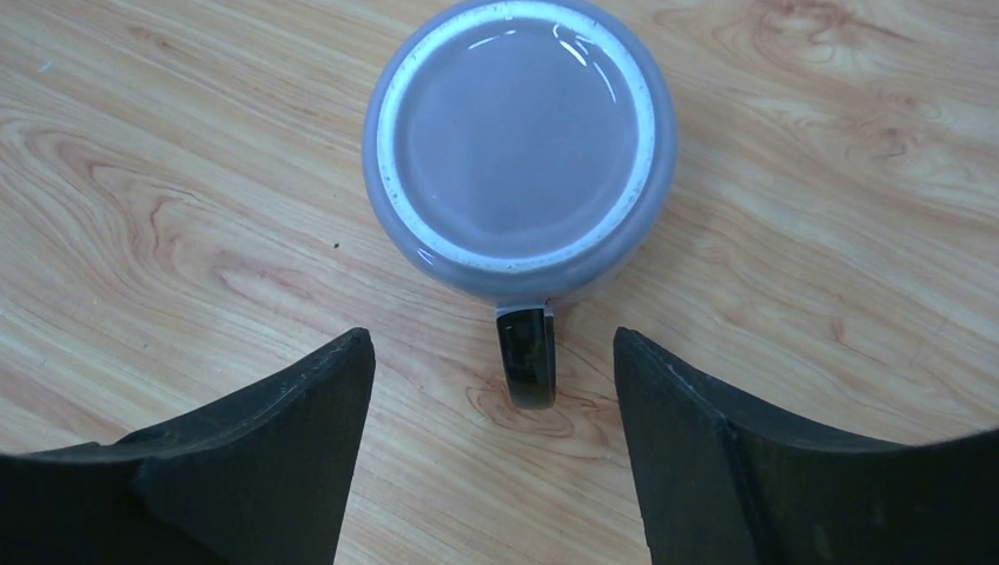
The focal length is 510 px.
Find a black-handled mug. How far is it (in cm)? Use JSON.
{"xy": [518, 150], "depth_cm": 13.2}
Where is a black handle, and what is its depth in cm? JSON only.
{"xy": [526, 326], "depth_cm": 14.5}
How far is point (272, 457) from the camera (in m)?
0.084
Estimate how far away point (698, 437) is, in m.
0.086
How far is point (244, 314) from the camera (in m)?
0.225
